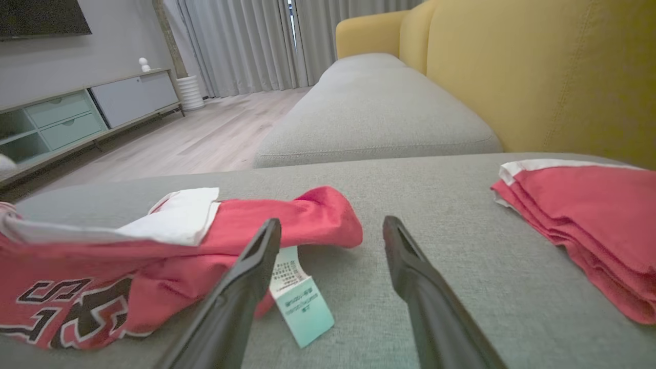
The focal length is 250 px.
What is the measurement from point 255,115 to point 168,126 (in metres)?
0.91

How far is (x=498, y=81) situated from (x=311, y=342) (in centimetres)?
66.7

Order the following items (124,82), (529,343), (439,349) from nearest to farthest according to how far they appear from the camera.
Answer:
(439,349), (529,343), (124,82)

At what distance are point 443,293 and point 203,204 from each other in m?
0.18

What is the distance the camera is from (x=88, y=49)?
204.0 centimetres

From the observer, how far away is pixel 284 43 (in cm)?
315.9

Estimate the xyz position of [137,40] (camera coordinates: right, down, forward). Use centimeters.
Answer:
(-196.8, -169.6, 249.9)

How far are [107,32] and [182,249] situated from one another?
3.25 metres

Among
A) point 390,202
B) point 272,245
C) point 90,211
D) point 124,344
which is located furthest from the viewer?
point 90,211

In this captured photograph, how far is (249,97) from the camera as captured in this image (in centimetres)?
326.2

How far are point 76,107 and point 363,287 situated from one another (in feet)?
8.07

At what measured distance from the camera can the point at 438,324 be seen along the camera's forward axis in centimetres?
6.3

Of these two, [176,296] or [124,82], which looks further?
[124,82]

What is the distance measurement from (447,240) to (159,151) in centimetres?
212.5

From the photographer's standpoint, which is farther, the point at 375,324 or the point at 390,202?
the point at 390,202

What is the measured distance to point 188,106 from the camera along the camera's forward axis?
2.94m

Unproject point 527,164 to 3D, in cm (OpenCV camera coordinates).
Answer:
(18.4, -3.7, 23.0)

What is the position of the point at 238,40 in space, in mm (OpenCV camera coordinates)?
(-1164, -2123, 3205)

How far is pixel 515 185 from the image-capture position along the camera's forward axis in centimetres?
22.1

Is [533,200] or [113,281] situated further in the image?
[533,200]

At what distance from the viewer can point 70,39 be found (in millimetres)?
1894

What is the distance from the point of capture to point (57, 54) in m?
1.81

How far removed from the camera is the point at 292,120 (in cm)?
66.9
